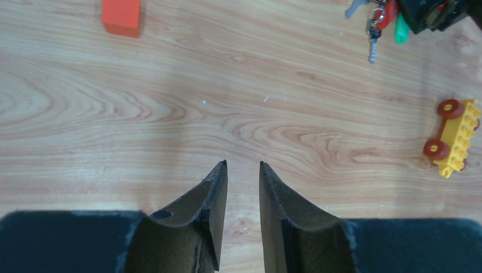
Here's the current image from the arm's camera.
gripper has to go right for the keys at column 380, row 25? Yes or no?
yes
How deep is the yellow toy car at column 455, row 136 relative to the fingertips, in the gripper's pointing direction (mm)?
134 millimeters
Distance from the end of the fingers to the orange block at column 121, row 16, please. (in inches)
5.5 inches
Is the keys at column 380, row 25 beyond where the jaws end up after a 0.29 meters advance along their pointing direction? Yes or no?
no
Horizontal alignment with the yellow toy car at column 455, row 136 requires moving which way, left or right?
right
